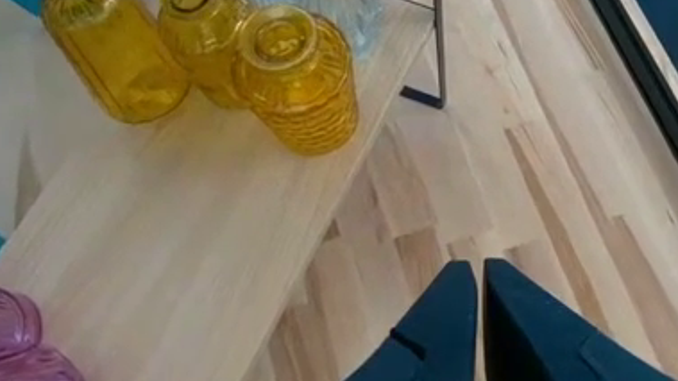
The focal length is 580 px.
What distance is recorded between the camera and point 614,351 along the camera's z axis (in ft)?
0.21

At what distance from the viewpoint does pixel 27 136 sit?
0.64 metres

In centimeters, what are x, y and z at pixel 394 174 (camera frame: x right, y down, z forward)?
(5.5, -1.5, 55.4)

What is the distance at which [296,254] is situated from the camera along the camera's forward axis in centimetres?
38.9

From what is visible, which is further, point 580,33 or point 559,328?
point 580,33

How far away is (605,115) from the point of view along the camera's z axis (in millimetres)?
530

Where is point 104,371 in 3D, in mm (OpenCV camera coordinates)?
(-144, 113, 385)

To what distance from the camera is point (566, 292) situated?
0.48 metres

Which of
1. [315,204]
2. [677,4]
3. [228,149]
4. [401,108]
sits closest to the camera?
[315,204]

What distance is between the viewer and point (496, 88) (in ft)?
1.85

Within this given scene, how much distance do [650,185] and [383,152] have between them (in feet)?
0.82

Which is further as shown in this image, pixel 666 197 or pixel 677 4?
pixel 677 4

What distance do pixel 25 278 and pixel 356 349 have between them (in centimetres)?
25.1

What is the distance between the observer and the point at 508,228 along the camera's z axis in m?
0.51

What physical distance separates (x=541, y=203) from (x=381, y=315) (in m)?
0.18

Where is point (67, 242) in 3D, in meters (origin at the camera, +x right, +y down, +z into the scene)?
(-0.182, 0.035, 0.424)

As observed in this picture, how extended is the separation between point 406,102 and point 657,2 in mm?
1272

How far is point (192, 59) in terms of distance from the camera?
377mm

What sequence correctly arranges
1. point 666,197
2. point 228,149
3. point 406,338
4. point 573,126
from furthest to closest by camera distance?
point 573,126 → point 666,197 → point 228,149 → point 406,338

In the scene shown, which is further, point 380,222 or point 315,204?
point 380,222

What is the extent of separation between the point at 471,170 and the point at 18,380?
378mm

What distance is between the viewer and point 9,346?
0.37 metres

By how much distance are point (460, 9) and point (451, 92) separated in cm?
9.9
